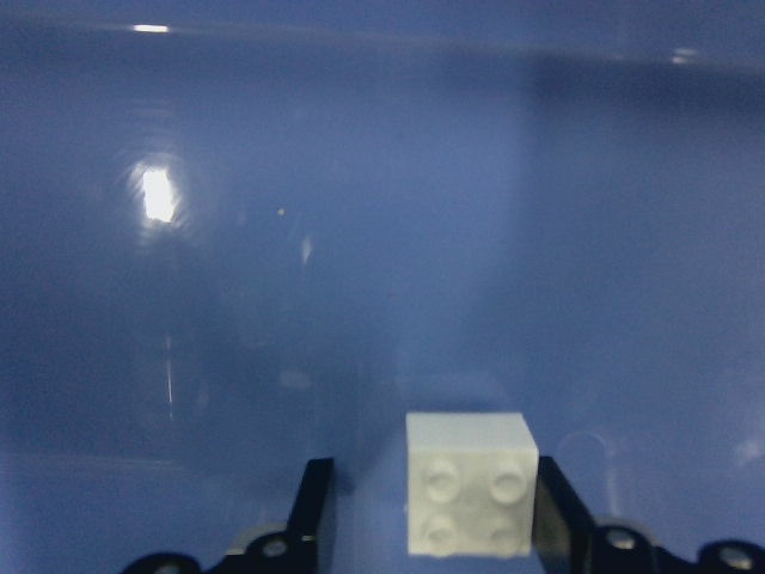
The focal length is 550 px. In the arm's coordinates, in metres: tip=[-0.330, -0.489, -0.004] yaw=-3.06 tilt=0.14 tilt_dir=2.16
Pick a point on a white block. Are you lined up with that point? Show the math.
White block: at (473, 460)
Where the gripper would land: (428, 488)
Offset right in the image ≈ 0.009 m
Offset up in the image ≈ 0.021 m
Image right, in the arm's axes = (cos(yaw), sin(yaw)) = (cos(-3.06), sin(-3.06)) = (-0.997, -0.082)
Image up, in the arm's axes = (-sin(yaw), cos(yaw)) = (0.082, -0.997)
Move = offset right · image right + offset up · image up = 0.009 · (-0.997, -0.082) + 0.021 · (0.082, -0.997) = (-0.007, -0.022) m
Target = tip + move = (-0.330, -0.489) + (-0.007, -0.022) = (-0.337, -0.511) m
Distance to move = √((-0.007)² + (-0.022)²) = 0.023 m
Lined up (within 0.02 m)? 0.023 ≥ 0.02, so no
